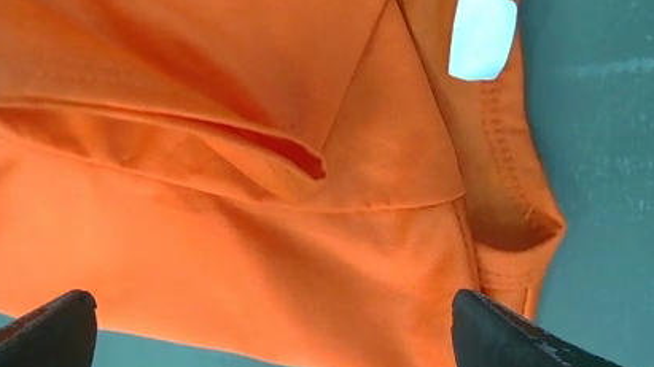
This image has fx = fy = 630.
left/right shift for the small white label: 6.1 centimeters to the right
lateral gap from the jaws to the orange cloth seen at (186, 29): 2.9 centimeters to the left
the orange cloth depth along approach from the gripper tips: 10.0 centimeters
